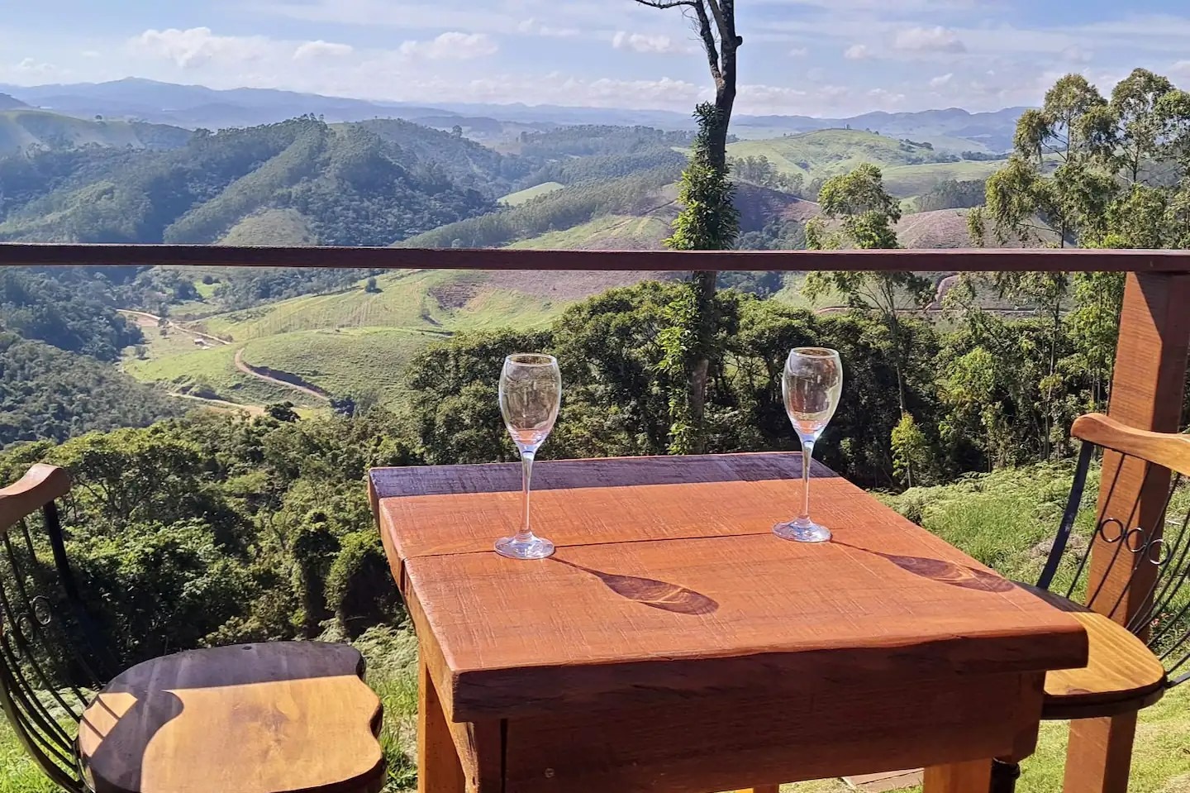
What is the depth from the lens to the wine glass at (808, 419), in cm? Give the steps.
Edges: (814, 347), (803, 543)
True size across the line of sight ~ 24.7 cm
Size in the image = sqrt((814 - 803)**2 + (543 - 347)**2) = 196 px
Focal length ~ 1050 px
Distance = focal length * true size / size in the image = 1050 * 24.7 / 196 = 132.3 cm
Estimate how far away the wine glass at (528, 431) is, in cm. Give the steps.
Edges: (530, 353), (527, 559)
True size across the line of sight ~ 23.8 cm
Size in the image = sqrt((530 - 527)**2 + (559 - 353)**2) = 206 px
Distance = focal length * true size / size in the image = 1050 * 23.8 / 206 = 121.3 cm
